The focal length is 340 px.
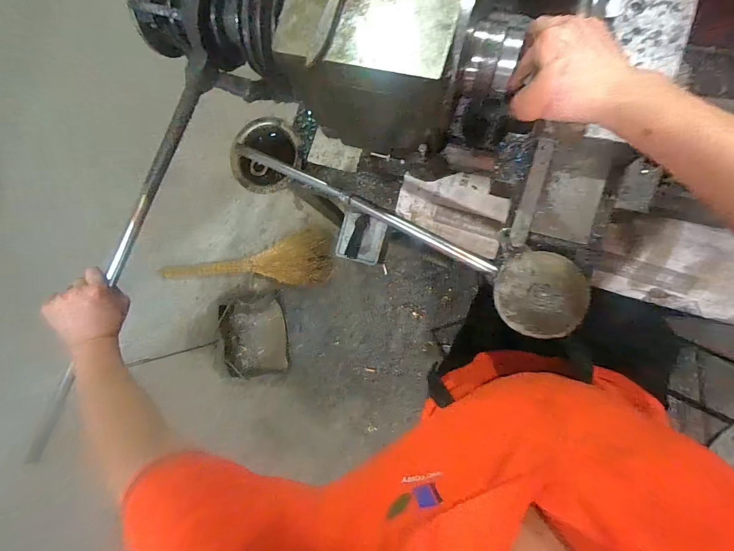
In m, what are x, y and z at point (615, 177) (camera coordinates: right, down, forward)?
(0.302, -0.119, 0.410)

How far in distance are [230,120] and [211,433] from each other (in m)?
1.328

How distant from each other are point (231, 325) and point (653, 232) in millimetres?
1383

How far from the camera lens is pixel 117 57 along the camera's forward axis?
33.00 inches

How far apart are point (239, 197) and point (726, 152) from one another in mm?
1616

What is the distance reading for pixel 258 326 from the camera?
57.24 inches

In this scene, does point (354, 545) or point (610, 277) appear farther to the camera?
point (610, 277)

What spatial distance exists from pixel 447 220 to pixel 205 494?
0.505m

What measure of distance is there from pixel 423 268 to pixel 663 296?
0.830 metres

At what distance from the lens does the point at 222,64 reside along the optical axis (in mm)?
451

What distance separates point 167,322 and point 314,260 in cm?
67.8

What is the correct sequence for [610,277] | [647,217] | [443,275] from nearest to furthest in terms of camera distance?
[647,217]
[610,277]
[443,275]

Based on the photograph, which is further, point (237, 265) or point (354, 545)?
point (237, 265)

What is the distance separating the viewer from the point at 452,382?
22.52 inches

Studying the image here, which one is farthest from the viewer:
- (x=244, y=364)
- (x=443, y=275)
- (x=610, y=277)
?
(x=244, y=364)

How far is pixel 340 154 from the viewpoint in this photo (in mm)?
1466

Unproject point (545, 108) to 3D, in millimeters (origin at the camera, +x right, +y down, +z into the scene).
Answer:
(166, -155, 314)

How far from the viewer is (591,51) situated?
28.1cm

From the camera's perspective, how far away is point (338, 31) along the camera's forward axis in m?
0.329

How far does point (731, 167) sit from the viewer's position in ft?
0.773

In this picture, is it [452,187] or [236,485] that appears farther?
[452,187]

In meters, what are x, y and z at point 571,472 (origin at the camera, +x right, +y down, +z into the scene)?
(0.136, 0.130, 0.224)

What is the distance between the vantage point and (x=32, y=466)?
0.429 m
